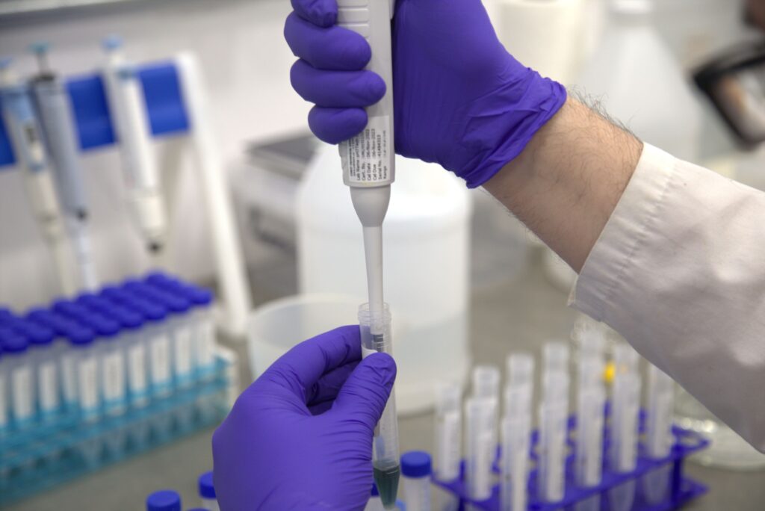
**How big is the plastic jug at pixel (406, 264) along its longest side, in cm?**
Approx. 25 centimeters

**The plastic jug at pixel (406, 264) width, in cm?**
Approx. 17 centimeters

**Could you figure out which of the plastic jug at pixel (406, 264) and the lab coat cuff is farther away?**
The plastic jug

